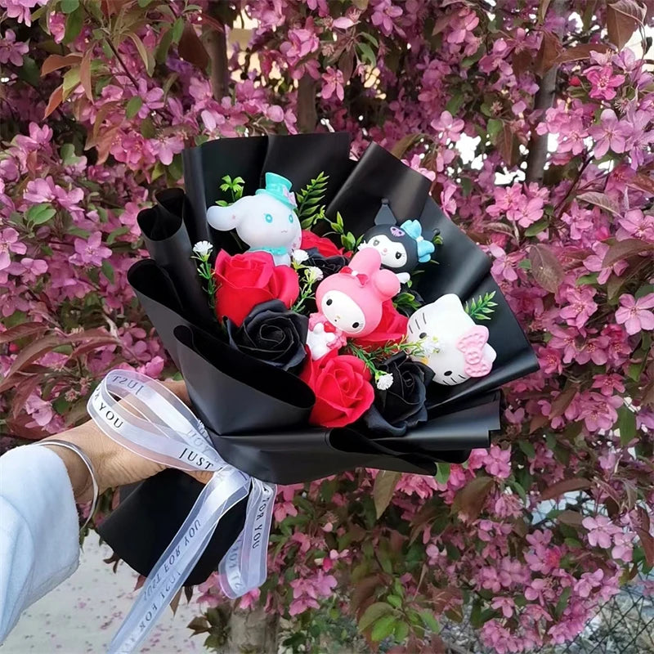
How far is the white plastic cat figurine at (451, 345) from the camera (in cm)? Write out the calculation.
Opposite edges: (419, 308), (483, 377)
True size ≈ 9.5 cm
Size in pixels = √((483 − 419)² + (377 − 308)²) = 94 px
Focal length ≈ 610 px
Distance from the camera = focal length × true size / size in pixels = 610 × 9.5 / 94 = 61.6 cm
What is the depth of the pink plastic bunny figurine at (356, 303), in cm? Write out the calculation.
Opposite edges: (366, 246), (366, 347)
True size ≈ 9.8 cm
Size in pixels = 347 − 246 = 101 px
Distance from the camera = focal length × true size / size in pixels = 610 × 9.8 / 101 = 59.2 cm
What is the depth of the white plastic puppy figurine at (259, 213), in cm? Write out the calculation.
Opposite edges: (209, 208), (293, 253)
True size ≈ 10.0 cm
Size in pixels = √((293 − 209)² + (253 − 208)²) = 95 px
Distance from the camera = focal length × true size / size in pixels = 610 × 10.0 / 95 = 64.2 cm
